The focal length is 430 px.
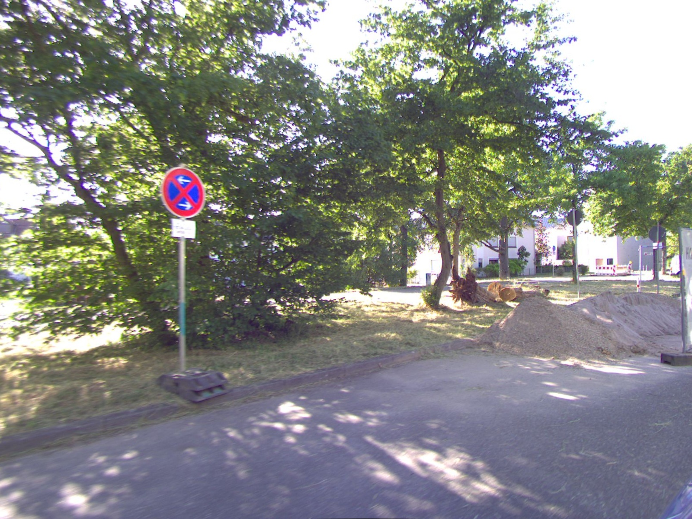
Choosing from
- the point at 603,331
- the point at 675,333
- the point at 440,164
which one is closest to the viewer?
the point at 603,331

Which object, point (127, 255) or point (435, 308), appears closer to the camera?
point (127, 255)

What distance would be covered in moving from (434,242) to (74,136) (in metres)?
38.4

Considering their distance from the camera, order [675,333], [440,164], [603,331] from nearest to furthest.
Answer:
[603,331], [675,333], [440,164]

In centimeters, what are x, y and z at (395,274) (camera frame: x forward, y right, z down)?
(2866, 337, 98)

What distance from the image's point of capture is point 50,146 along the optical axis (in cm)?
792

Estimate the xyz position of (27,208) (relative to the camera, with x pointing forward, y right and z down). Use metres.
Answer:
(7.83, -5.58, -0.86)

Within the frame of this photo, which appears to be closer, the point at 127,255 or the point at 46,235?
the point at 46,235

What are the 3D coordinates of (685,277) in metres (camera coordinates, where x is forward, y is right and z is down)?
(6.34, 5.21, 0.26)

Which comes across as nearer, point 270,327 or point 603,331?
point 603,331

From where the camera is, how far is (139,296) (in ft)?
25.1

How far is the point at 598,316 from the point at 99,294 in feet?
29.1

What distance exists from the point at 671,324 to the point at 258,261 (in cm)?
881

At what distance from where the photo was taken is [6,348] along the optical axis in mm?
8443

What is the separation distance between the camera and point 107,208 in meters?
6.26

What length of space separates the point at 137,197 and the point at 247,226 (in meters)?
2.12

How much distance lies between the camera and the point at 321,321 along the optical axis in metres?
10.6

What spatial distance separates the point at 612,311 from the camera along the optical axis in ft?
28.7

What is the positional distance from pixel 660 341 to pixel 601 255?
235 feet

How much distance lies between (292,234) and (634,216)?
89.4ft

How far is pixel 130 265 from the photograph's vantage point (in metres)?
8.22

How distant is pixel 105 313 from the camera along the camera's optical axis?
7260 millimetres

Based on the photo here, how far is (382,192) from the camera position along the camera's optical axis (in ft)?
30.6
